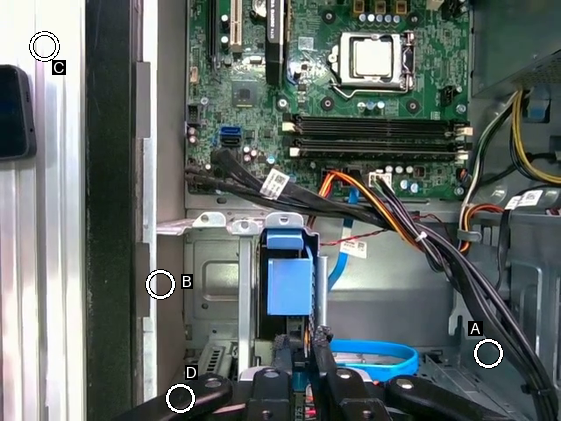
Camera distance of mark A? 27.9 cm
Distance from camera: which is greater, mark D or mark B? mark B
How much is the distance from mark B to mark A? 26.2 cm
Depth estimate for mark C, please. 30.2 cm
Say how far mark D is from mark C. 33.8 cm
